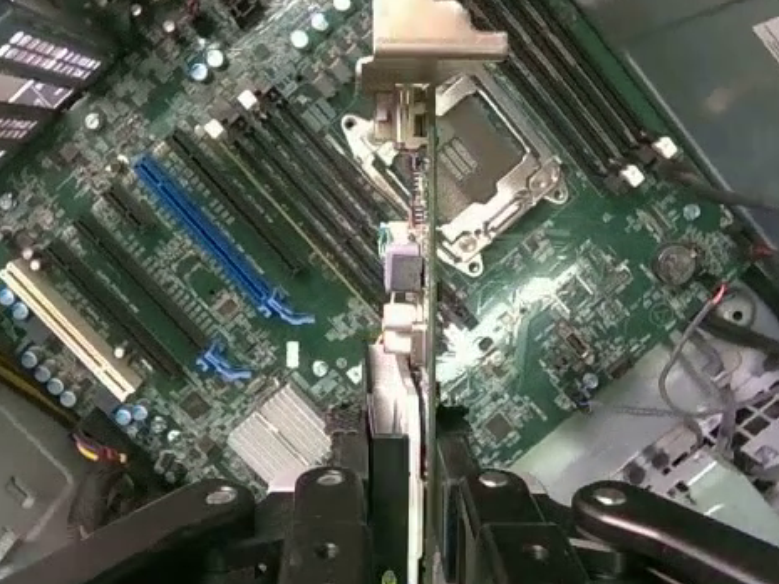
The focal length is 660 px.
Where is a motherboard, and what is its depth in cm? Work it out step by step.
Location: (181, 260)
Edge pixels: (116, 422), (577, 14)
Span in the image = √((577 - 116)² + (422 - 14)²) = 616 px
Real span ≈ 30.4 cm
Distance from the camera = focal length · real span / span in the image = 660 · 30.4 / 616 = 32.6 cm
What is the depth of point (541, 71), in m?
0.318
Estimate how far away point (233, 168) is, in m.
0.321
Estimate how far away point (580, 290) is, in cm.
33.7
